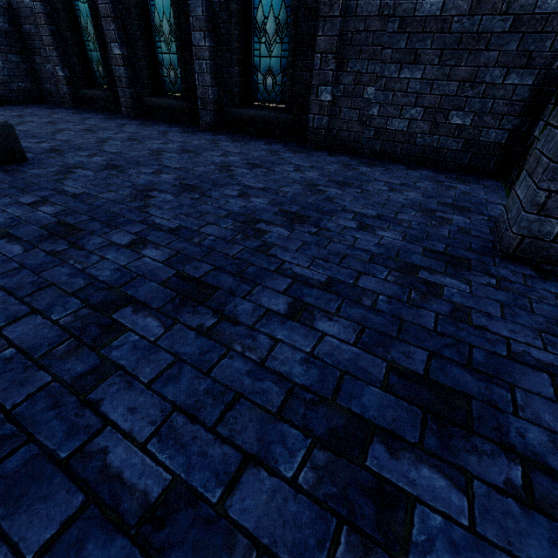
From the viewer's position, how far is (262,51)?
6.05 meters

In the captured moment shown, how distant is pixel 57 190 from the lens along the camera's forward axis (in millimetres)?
3186

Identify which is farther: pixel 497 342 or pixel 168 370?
pixel 497 342

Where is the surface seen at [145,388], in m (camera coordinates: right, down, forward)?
(-0.61, 0.50, 1.26)

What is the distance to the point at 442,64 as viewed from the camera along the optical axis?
175 inches

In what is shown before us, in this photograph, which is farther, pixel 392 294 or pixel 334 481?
pixel 392 294

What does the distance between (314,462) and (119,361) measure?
3.33ft

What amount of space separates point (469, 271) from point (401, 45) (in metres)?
4.45

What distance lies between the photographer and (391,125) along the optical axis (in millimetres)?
5164

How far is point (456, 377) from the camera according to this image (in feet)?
4.62

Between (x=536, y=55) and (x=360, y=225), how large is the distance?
3951 millimetres

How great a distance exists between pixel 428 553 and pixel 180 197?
3.37 m

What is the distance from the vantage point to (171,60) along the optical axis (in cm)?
723

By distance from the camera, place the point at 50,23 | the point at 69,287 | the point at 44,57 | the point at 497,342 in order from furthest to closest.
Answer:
the point at 44,57 → the point at 50,23 → the point at 69,287 → the point at 497,342

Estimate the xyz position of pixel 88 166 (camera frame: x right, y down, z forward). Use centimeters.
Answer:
(-275, -163, 403)

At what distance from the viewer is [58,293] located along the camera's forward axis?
5.76 feet

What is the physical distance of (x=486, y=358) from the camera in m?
1.52

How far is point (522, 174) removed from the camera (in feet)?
8.75

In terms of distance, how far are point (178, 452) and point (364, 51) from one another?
6.25 m

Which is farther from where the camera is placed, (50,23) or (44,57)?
(44,57)

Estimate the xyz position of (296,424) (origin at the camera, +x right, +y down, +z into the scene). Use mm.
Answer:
(75, 609, 1170)

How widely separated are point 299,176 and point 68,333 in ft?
11.7

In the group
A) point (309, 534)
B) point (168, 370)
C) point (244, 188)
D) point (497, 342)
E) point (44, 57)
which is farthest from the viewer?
point (44, 57)
